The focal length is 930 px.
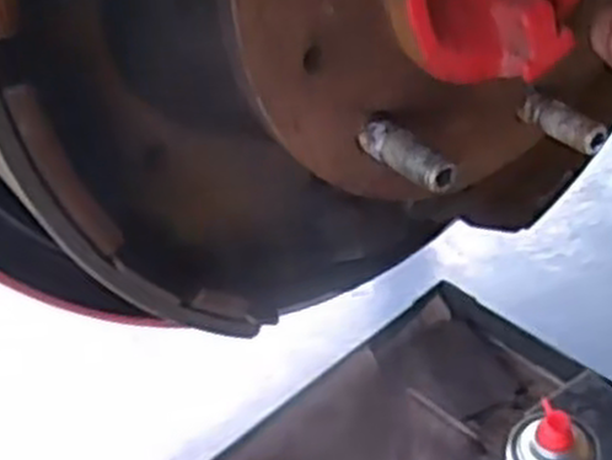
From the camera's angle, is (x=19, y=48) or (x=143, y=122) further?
(x=143, y=122)

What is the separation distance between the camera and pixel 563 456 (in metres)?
0.64

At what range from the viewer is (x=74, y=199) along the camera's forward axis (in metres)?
0.25

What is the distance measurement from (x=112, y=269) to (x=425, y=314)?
76.0 cm

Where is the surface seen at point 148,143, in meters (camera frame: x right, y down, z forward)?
(-0.046, -0.026, 0.285)

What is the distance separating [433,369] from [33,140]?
2.510 ft

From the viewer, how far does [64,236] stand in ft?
0.84

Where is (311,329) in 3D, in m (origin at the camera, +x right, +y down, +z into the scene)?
(0.019, 0.225, 2.221)

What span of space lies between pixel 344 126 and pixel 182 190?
60 mm

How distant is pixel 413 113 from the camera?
0.29 m

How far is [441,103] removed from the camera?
29.5 centimetres

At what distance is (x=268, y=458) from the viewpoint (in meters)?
0.90

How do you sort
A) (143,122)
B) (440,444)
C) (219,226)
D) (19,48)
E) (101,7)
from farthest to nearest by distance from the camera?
(440,444) → (219,226) → (143,122) → (101,7) → (19,48)

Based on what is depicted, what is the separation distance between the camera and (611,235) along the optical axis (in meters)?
2.36

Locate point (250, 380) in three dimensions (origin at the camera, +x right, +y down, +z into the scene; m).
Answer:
(-0.113, 0.322, 2.130)

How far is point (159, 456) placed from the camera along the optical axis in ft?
6.59

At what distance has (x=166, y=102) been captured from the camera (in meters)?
0.28

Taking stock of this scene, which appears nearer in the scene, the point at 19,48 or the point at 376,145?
the point at 19,48

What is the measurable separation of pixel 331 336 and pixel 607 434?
136.9 centimetres

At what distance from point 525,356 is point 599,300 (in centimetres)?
121.7

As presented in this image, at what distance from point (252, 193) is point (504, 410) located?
666mm

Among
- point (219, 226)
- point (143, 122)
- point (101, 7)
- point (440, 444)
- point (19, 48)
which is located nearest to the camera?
point (19, 48)

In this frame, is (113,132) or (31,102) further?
(113,132)
